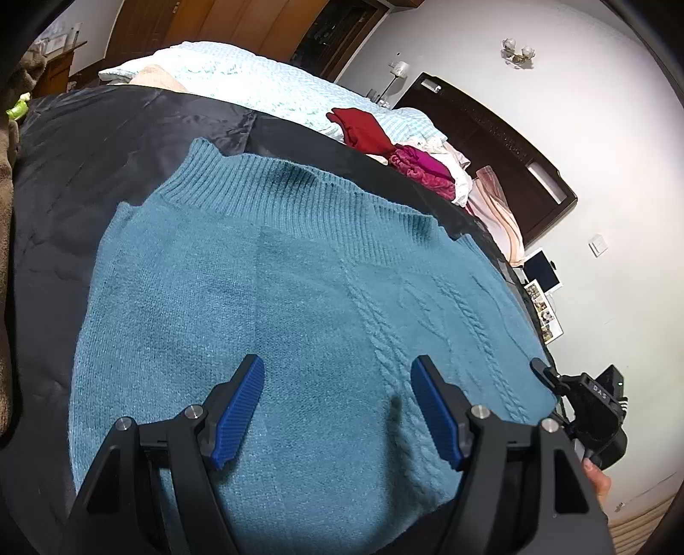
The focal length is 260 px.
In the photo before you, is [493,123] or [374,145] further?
[493,123]

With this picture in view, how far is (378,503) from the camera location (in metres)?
0.099

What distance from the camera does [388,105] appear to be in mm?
2080

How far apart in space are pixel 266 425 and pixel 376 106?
2085mm

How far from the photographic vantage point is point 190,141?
0.219 m

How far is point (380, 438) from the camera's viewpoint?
125mm

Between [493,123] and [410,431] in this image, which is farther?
[493,123]

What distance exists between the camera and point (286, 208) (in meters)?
0.201

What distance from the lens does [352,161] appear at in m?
0.381

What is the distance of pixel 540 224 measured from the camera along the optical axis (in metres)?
1.105

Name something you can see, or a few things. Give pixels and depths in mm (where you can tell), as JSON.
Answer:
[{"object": "teal knit sweater", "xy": [299, 299], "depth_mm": 159}, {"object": "red garment", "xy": [364, 128], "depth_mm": 943}, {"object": "black sheet", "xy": [86, 150]}, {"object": "dark headboard", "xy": [492, 141], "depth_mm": 1300}]

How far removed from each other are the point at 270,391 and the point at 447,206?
526 millimetres

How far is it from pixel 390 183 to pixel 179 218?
343 mm

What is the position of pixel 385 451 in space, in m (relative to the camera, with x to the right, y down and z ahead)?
(0.026, 0.086, 0.121)

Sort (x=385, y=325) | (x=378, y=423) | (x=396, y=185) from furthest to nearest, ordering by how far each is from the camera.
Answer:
(x=396, y=185)
(x=385, y=325)
(x=378, y=423)

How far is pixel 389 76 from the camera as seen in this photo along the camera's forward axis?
2039mm

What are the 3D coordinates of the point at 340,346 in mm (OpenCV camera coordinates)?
(2, 32, 152)

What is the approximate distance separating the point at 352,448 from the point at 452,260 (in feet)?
0.831
